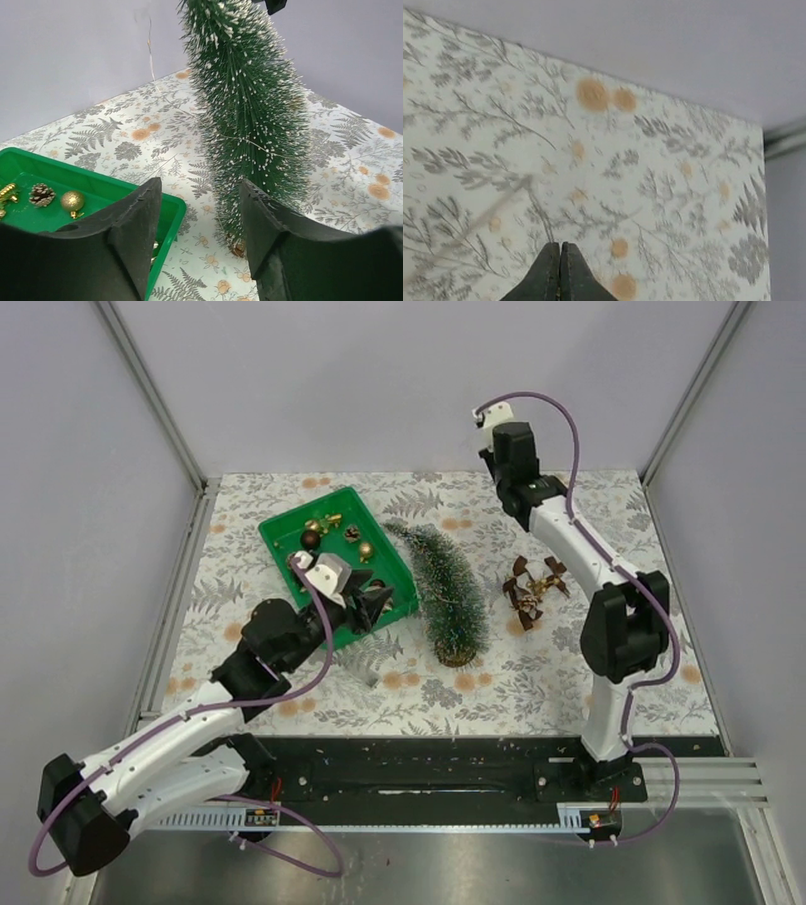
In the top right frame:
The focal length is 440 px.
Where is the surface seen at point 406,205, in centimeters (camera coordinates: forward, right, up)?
(34.1, -16.2, -4.5)

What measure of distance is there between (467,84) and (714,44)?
23.7 centimetres

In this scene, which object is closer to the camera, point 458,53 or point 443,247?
point 443,247

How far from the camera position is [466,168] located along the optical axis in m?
0.377

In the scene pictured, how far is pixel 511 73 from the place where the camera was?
0.431 m

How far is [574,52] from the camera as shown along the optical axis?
1.503 ft

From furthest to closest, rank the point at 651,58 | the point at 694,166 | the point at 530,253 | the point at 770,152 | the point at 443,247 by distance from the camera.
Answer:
the point at 770,152, the point at 694,166, the point at 651,58, the point at 530,253, the point at 443,247

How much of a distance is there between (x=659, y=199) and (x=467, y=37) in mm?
256

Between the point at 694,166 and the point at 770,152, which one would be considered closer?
the point at 694,166

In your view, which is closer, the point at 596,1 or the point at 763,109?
the point at 596,1

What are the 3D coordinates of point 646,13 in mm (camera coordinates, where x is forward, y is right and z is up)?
(401, 35, 119)

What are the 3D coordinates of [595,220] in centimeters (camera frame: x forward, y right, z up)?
(42.7, -1.0, -6.9)

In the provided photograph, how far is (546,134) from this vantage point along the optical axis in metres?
0.430

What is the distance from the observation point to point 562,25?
41.7cm

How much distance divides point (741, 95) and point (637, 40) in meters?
0.161

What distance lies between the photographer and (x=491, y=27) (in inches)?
16.63

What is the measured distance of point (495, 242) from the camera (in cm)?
36.9

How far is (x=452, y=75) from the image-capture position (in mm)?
398

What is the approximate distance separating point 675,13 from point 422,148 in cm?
24.8

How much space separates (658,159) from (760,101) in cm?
14.9

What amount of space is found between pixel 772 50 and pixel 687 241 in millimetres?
209

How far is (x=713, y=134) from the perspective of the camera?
54.9cm

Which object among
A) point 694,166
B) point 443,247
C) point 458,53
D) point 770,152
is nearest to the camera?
point 443,247
